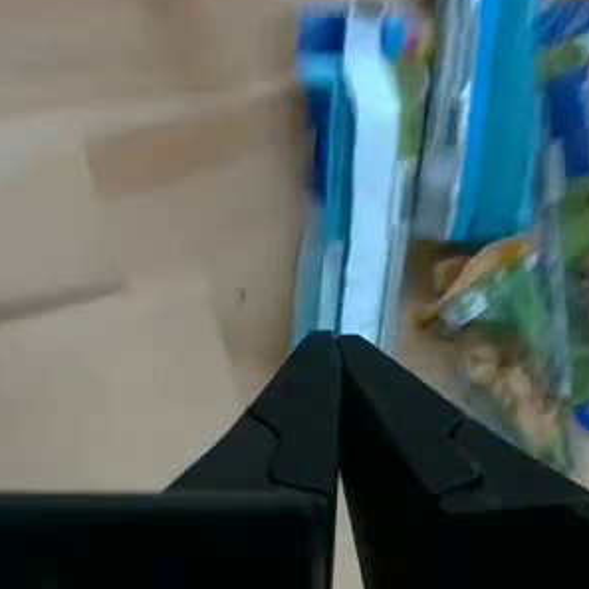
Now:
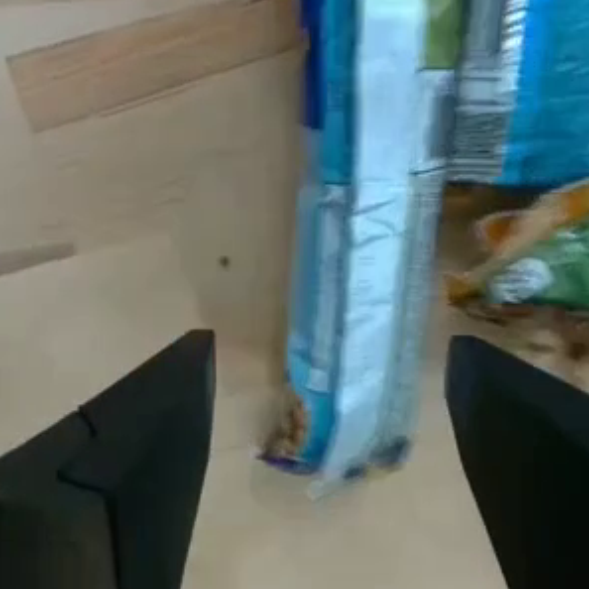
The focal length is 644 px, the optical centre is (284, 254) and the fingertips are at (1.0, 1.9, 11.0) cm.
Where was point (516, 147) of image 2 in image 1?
[463, 211]
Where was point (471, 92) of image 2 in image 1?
[430, 172]
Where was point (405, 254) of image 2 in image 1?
[383, 290]
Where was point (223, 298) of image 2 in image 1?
[238, 325]
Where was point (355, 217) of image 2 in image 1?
[350, 262]
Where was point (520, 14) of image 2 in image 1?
[465, 117]
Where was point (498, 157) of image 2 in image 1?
[450, 218]
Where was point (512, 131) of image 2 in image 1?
[460, 199]
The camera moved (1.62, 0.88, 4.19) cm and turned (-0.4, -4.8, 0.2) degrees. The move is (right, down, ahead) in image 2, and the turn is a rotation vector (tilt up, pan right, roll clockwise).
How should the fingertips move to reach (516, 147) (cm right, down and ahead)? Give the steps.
Same point in image 1: (463, 211)
Lens distortion: small
Corrected for the turn = (463, 211) rotated by (0.4, 4.8, -0.2) degrees = (523, 204)
Shift in y = 204 - 147 = 57 px
Pixels from centre = 204 - 254 = -50 px
Depth = (focal length × move down - pixels from centre × move ahead) / shift = (644 × 0.88 - (-50) × 4.19) / 57 = (566.72 - (-209.5)) / 57 = 776.22 / 57 = 13.6 cm
Right of the camera = (x - centre x) × depth / focal length = (516 - 284) × 13.6 / 644 = 4.9 cm
Down from the camera = (y - centre y) × depth / focal length = (147 - 254) × 13.6 / 644 = -2.3 cm
From the fingertips = (right, down, depth) - fingertips = (4.9, -2.3, 13.6) - (1.0, 1.9, 11.0) = (3.9, -4.2, 2.6) cm
Would closing now pinch that exact spot? no
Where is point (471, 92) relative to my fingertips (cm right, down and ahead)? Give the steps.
Same point in image 1: (430, 172)
Lens distortion: small
Corrected for the turn = (430, 172) rotated by (0.4, 4.8, -0.2) degrees = (488, 165)
Shift in y = 165 - 92 = 73 px
Pixels from centre = 165 - 254 = -89 px
Depth = (focal length × move down - pixels from centre × move ahead) / shift = (644 × 0.88 - (-89) × 4.19) / 73 = (566.72 - (-372.91)) / 73 = 939.63 / 73 = 12.9 cm
Right of the camera = (x - centre x) × depth / focal length = (471 - 284) × 12.9 / 644 = 3.7 cm
Down from the camera = (y - centre y) × depth / focal length = (92 - 254) × 12.9 / 644 = -3.2 cm
From the fingertips = (right, down, depth) - fingertips = (3.7, -3.2, 12.9) - (1.0, 1.9, 11.0) = (2.7, -5.1, 1.9) cm
Would closing now pinch that exact spot? no
